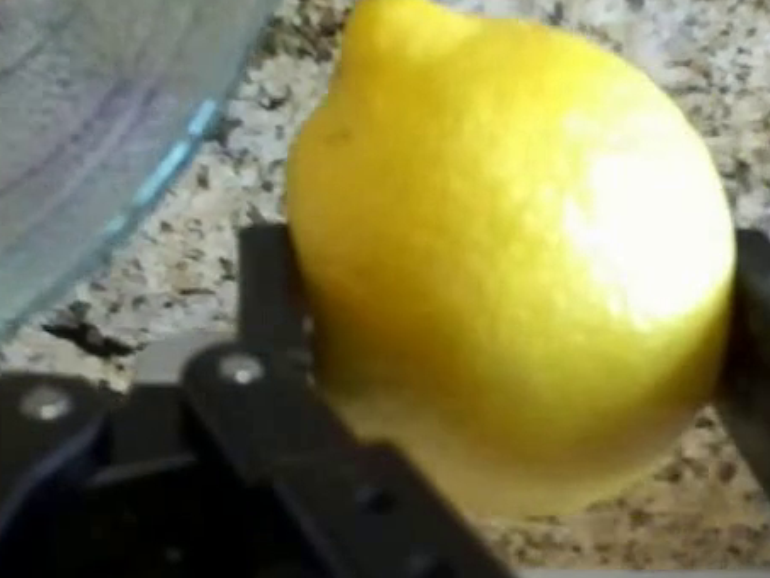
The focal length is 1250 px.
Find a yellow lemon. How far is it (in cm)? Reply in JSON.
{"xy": [497, 167], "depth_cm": 14.5}
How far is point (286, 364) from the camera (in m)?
0.128
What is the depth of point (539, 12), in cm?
34.0
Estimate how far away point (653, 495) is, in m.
0.417
